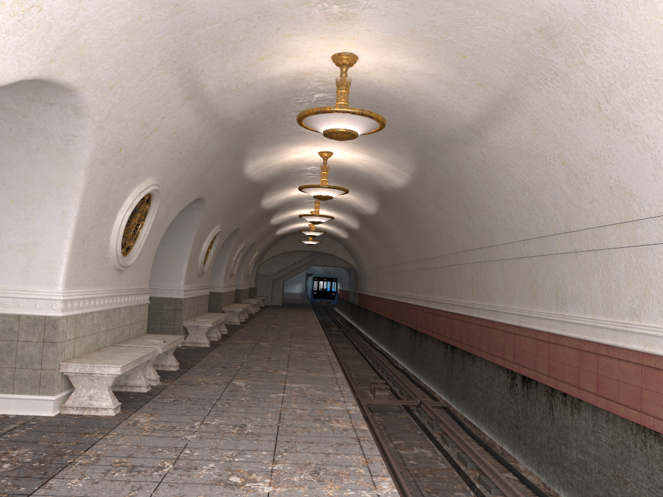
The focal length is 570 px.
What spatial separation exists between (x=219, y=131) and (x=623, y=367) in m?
5.72

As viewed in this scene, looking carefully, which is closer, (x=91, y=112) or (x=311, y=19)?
(x=91, y=112)

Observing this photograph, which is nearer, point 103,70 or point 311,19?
point 103,70

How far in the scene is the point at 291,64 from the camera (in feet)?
21.6

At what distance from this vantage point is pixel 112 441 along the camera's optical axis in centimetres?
490

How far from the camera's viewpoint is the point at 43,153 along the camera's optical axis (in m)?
5.33

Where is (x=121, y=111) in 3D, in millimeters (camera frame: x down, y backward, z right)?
(-1282, -5377, -1967)

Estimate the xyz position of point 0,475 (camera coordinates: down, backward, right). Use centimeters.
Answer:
(157, -396, -229)

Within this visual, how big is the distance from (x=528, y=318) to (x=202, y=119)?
5.15m

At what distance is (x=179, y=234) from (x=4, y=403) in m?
6.18

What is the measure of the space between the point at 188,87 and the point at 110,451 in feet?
11.9

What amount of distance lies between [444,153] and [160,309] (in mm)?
6567

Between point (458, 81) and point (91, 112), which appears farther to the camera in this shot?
point (458, 81)

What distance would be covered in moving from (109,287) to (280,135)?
393 centimetres

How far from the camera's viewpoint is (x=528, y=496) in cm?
702

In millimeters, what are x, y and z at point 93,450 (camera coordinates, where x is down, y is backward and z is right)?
(1630, -4640, -1923)

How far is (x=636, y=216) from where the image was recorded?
17.2ft

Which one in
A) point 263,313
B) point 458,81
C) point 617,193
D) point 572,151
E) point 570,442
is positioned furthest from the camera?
point 263,313

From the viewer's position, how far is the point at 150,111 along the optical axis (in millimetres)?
5874

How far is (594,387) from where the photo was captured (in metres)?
6.20

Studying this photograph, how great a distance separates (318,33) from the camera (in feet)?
19.2

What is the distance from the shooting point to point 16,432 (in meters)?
5.01

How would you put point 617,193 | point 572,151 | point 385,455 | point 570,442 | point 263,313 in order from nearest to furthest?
point 617,193
point 572,151
point 570,442
point 385,455
point 263,313
